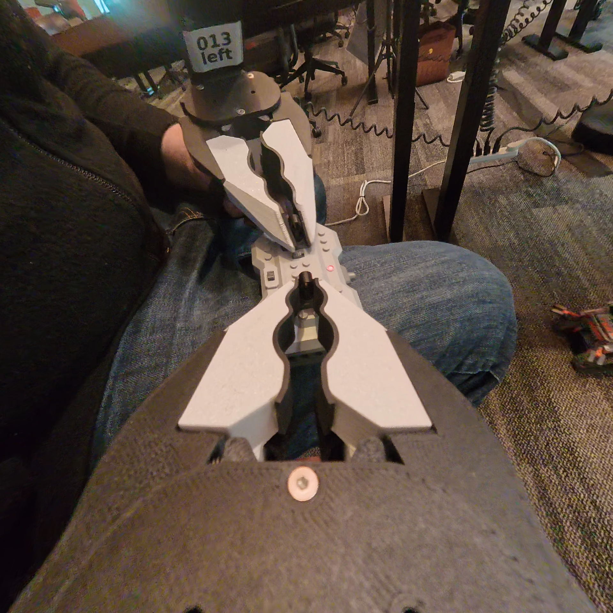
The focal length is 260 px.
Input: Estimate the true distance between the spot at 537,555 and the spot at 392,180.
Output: I get 1.045 m.
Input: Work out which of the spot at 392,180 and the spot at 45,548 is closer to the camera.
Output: The spot at 45,548 sits closer.
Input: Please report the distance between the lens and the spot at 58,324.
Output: That's 0.140 m.
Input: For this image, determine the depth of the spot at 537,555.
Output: The depth is 0.044 m.
